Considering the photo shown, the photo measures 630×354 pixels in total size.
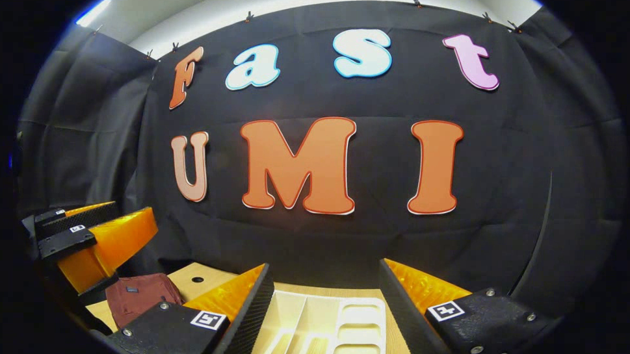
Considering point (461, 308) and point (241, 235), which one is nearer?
point (461, 308)

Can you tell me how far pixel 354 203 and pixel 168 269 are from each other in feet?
2.888

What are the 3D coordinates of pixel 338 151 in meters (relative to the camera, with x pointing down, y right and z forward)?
(-0.077, 0.061, 0.538)

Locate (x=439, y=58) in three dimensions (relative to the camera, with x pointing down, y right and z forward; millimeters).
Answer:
(-412, 378, 453)

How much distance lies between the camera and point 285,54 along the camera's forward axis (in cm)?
57.5

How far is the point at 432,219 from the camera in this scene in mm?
516

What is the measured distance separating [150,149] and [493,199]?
1.408 meters

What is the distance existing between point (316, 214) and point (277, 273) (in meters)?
0.338

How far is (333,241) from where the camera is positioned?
594 millimetres

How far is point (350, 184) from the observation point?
544 millimetres

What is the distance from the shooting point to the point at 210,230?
2.379 feet

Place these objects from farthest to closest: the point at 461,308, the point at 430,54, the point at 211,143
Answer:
the point at 211,143, the point at 430,54, the point at 461,308

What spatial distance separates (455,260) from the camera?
1.734 ft

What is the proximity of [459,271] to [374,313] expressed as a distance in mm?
414

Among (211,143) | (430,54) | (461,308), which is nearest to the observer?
(461,308)

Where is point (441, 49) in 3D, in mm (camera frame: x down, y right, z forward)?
(-459, 399, 445)

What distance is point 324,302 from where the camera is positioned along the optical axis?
38.6 centimetres

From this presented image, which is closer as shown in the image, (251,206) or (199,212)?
(251,206)

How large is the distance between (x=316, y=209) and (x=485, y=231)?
56.2 cm

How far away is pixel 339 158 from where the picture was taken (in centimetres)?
53.9

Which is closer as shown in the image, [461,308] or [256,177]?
[461,308]

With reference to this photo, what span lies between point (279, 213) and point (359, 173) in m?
0.272

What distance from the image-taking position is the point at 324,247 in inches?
23.84
